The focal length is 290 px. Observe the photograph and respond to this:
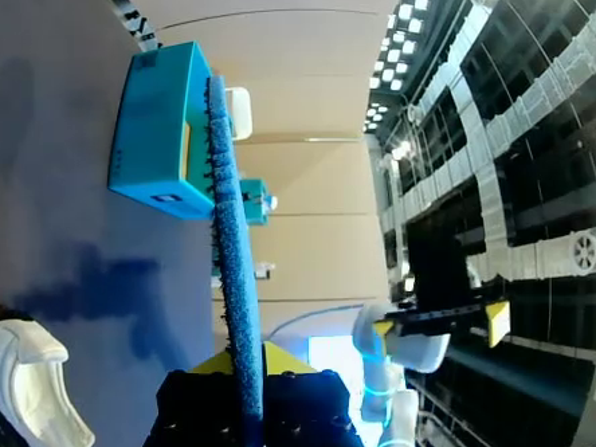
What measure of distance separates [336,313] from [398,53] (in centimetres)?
509.4

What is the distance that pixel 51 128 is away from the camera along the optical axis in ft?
0.83

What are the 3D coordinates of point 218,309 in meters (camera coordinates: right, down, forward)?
(-0.640, 0.703, 2.176)

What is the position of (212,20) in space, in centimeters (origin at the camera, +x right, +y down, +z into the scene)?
(-55.2, -149.2, 161.6)

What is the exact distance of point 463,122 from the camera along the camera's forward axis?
4.37 meters

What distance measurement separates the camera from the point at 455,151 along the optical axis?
15.959ft

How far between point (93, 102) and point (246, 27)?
1.87m

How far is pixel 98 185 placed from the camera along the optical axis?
374 mm

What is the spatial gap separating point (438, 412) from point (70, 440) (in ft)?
21.91

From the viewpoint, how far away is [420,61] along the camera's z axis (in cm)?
481.5

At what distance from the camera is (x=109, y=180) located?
0.40 metres

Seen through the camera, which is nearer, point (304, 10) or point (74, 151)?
point (74, 151)

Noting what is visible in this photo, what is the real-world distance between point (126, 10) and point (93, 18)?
1.79m

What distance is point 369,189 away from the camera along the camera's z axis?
107.31 inches

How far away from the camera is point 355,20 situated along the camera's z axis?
5.449 ft

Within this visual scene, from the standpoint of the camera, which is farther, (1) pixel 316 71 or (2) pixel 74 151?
(1) pixel 316 71

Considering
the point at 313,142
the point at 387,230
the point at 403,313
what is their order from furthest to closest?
the point at 387,230 → the point at 313,142 → the point at 403,313

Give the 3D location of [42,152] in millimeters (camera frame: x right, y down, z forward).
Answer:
(-315, -97, 241)

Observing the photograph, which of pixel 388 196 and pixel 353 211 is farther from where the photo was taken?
pixel 388 196

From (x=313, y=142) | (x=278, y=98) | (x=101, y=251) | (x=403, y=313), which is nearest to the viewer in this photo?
(x=403, y=313)

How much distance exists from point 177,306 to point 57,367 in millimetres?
540

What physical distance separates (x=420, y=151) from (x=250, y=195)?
5334mm

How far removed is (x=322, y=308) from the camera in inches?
88.14
